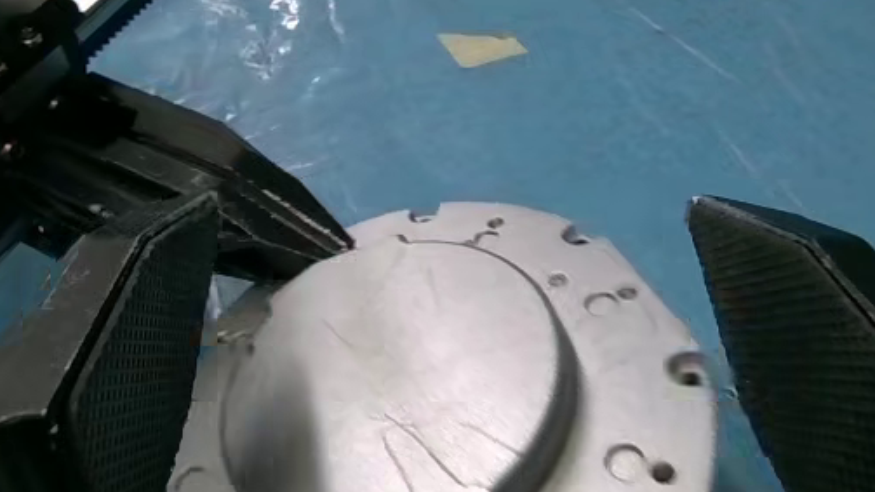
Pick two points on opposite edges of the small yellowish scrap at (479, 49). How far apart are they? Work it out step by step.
Actual span ~ 3.0 cm
Opposite edges: (446, 49), (526, 49)
Span in pixels = 526 - 446 = 80 px
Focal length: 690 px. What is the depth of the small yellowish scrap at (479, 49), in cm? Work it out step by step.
Distance from the camera = focal length * actual span / span in pixels = 690 * 3.0 / 80 = 25.9 cm
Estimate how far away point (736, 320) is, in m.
0.09
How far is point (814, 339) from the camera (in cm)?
7.3
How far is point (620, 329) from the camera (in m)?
0.11
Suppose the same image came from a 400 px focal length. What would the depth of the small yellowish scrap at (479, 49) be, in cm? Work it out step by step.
Distance from the camera = focal length * actual span / span in pixels = 400 * 3.0 / 80 = 15.0 cm
